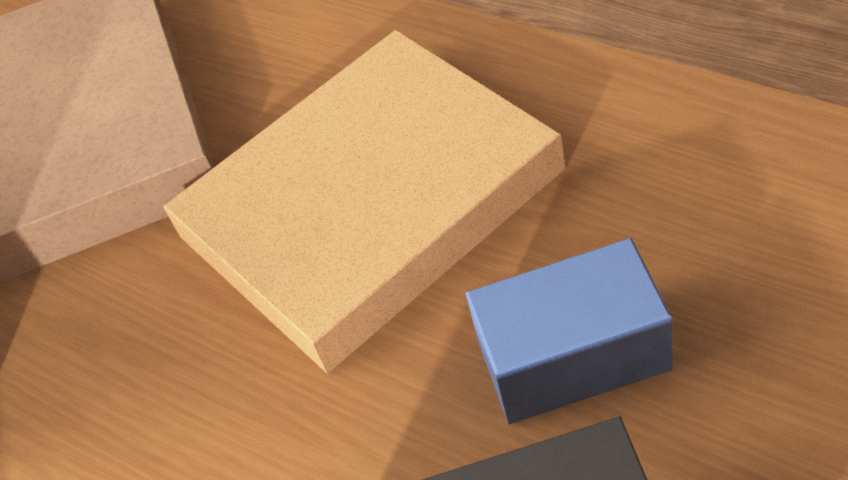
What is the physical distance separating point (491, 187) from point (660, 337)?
12.6 cm

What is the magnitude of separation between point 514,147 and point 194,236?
6.91 inches

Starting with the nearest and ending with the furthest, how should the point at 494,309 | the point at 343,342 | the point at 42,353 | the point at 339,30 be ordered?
the point at 494,309
the point at 343,342
the point at 42,353
the point at 339,30

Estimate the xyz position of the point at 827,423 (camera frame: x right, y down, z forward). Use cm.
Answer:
(17.9, 8.2, 51.6)

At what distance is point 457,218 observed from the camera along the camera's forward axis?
23.09 inches

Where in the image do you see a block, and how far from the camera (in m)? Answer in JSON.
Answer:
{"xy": [572, 330], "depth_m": 0.512}

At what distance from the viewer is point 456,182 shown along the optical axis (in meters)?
0.60

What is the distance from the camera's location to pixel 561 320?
1.694ft

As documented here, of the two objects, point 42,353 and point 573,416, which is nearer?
point 573,416

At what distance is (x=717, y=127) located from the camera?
2.068 ft

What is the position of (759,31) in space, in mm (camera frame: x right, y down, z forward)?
(522, -325, 1805)

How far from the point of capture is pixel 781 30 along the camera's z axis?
5.898 feet

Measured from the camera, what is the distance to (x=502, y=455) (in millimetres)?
453

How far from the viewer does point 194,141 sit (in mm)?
647

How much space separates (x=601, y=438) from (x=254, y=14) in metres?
0.42

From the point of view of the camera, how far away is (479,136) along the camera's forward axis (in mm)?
618

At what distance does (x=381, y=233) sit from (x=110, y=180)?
0.16 m

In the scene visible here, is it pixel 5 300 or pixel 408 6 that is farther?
pixel 408 6
